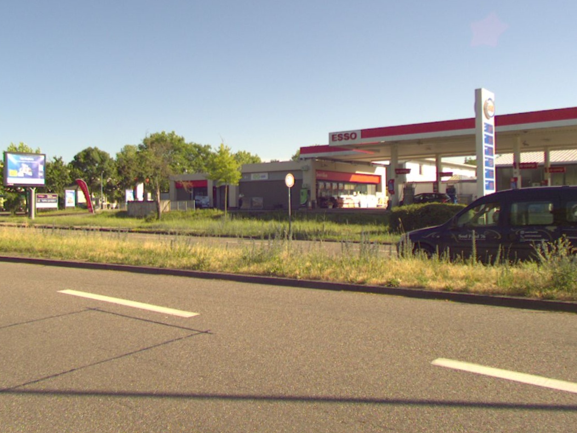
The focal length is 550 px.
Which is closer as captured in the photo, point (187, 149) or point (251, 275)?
point (251, 275)

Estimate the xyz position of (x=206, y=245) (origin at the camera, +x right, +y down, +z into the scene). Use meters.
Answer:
(-1.91, 0.65, 12.51)

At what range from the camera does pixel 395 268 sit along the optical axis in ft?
30.2

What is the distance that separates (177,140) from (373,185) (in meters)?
29.2

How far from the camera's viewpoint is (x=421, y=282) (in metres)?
8.57

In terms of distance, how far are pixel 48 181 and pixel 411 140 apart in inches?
1573

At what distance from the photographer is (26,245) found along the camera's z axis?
13.5m

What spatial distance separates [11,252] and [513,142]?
116 ft

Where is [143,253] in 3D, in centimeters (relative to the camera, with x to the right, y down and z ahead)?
(-321, 79, 1182)

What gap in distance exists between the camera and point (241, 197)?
167ft

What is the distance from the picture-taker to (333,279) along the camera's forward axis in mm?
9093

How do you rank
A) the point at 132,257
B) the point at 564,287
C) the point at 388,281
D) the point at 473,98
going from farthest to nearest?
the point at 473,98, the point at 132,257, the point at 388,281, the point at 564,287

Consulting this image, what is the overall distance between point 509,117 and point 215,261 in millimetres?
26760

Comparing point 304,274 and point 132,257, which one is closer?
point 304,274

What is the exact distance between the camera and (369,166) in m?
58.7

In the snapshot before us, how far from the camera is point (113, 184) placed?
64537 mm

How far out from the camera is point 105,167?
62878 mm

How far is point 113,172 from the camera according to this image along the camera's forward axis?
65.5 meters

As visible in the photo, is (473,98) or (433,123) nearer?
(473,98)

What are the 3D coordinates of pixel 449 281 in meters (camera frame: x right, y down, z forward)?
(2.36, 0.93, 8.58)

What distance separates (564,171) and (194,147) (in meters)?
47.3

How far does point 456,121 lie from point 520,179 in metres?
5.59

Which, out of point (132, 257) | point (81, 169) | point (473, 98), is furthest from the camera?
point (81, 169)
